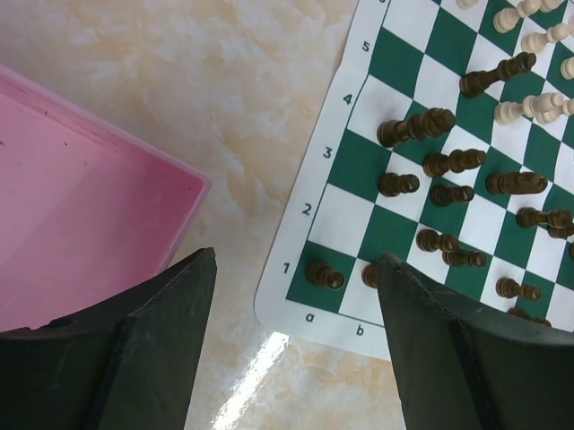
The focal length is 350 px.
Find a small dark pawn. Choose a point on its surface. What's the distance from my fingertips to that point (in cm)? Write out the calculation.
Where the fingertips would meet: pixel (293, 260), depth ≈ 14.9 cm
Small dark pawn: pixel (443, 196), depth ≈ 23.7 cm
Ahead = object depth - fingertip depth = 23.7 - 14.9 = 8.8 cm
Right of the fingertips ≈ 10.2 cm
Down from the fingertips ≈ -3.2 cm
Straight-line distance = sqrt(ahead^2 + right^2 + down^2) = sqrt(8.8^2 + 10.2^2 + (-3.2)^2) = 13.8 cm
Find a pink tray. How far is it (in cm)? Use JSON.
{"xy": [99, 208], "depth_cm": 17.3}
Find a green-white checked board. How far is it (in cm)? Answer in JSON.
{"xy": [411, 48], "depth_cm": 23.6}
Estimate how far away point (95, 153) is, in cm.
17.2
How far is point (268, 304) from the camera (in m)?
0.207
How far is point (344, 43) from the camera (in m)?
0.219
